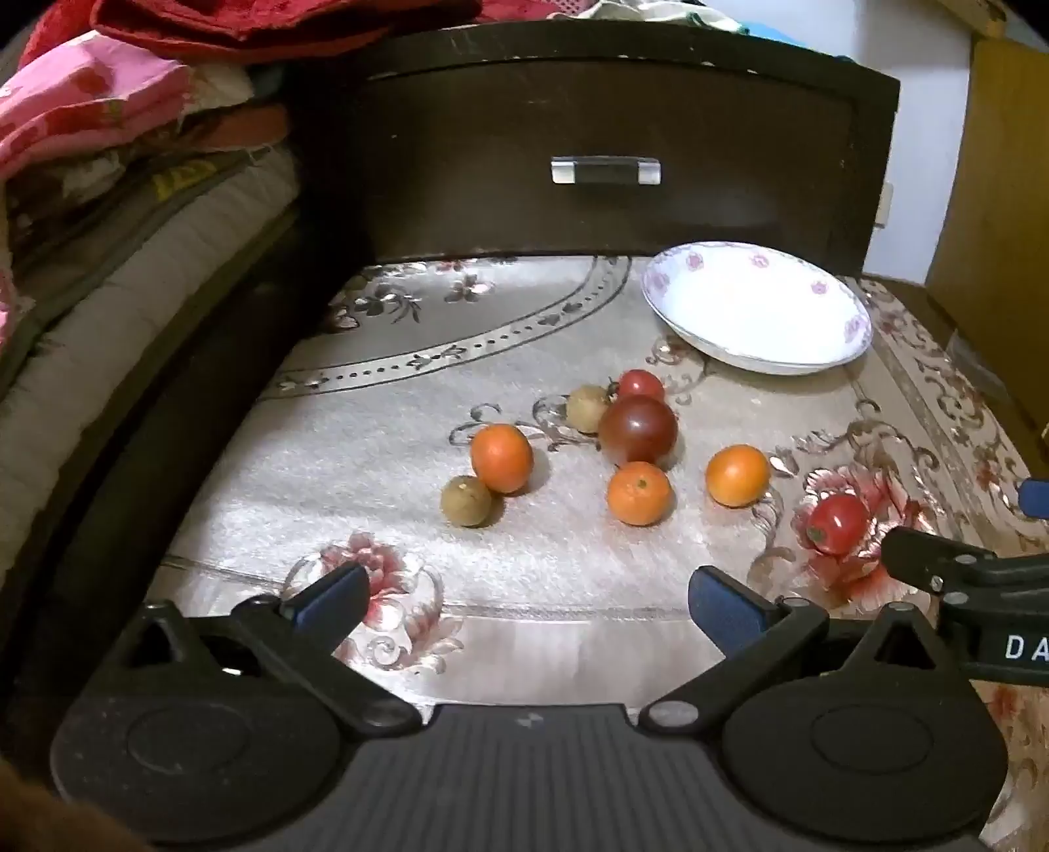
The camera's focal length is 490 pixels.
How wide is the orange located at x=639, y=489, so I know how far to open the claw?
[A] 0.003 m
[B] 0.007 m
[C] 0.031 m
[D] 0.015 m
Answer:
C
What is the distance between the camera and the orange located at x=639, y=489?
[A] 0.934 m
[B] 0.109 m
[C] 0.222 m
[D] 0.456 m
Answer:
C
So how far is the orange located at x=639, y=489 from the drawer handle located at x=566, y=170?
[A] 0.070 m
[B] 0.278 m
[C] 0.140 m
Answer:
B
